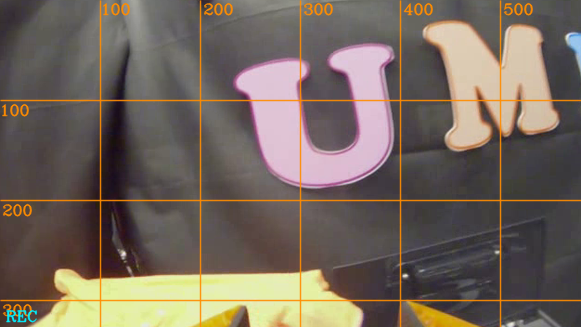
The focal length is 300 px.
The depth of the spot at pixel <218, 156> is 0.61 meters.
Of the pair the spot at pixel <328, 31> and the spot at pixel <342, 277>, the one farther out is the spot at pixel <328, 31>.
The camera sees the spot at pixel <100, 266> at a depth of 0.53 meters.
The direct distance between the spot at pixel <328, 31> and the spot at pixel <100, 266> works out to 0.73 meters.
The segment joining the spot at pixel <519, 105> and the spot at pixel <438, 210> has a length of 0.32 meters.
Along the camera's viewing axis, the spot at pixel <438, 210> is 0.57 meters out.
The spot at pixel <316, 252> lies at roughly 0.60 meters from the camera.
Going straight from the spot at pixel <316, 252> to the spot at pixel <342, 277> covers 0.24 meters.
